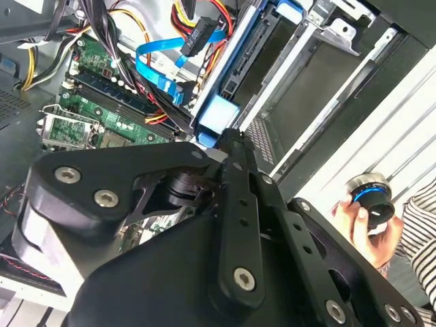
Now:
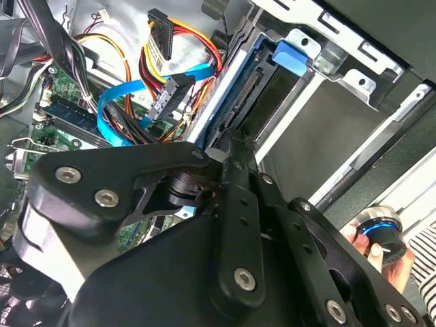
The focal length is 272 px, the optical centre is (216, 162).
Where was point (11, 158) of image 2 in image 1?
[42, 123]
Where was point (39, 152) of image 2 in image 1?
[66, 118]
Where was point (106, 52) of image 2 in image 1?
[128, 27]
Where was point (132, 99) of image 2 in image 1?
[152, 64]
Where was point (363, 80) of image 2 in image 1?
[346, 28]
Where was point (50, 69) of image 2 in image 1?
[79, 41]
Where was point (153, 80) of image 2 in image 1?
[183, 25]
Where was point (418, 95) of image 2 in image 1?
[388, 37]
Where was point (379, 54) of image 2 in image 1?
[357, 2]
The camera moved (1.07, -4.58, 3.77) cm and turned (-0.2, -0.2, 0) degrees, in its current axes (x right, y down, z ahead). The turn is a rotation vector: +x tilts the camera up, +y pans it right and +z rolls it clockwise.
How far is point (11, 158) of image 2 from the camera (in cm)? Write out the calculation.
In image 1: (42, 123)
Lens distortion: small
Corrected for the turn = (42, 123) rotated by (0.2, 0.2, 0) degrees = (43, 122)
Parallax in y = 122 - 158 = -36 px
Pixels from centre = 122 - 162 = -40 px
Depth = (focal length × move down - pixels from centre × move ahead) / parallax = (272 × (-4.58) - (-40) × 3.77) / (-36) = (-1245.76 - (-150.8)) / (-36) = -1094.96 / (-36) = 30.4 cm
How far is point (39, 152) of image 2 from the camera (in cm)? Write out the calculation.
In image 1: (66, 118)
Lens distortion: small
Corrected for the turn = (66, 118) rotated by (0.2, 0.2, 0) degrees = (67, 117)
Parallax in y = 117 - 152 = -35 px
Pixels from centre = 117 - 162 = -45 px
Depth = (focal length × move down - pixels from centre × move ahead) / parallax = (272 × (-4.58) - (-45) × 3.77) / (-35) = (-1245.76 - (-169.65)) / (-35) = -1076.11 / (-35) = 30.7 cm
